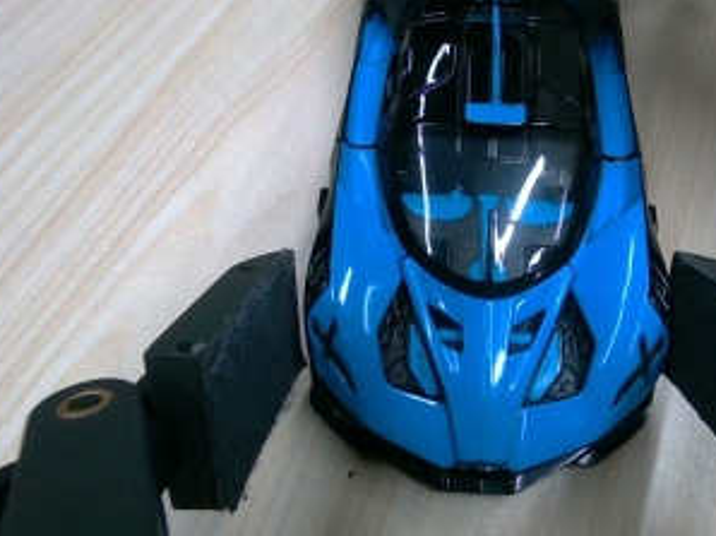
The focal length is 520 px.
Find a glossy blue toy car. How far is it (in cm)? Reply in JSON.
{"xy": [486, 306], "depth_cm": 8.5}
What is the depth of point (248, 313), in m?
0.07
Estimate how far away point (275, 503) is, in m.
0.10
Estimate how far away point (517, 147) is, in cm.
9.2
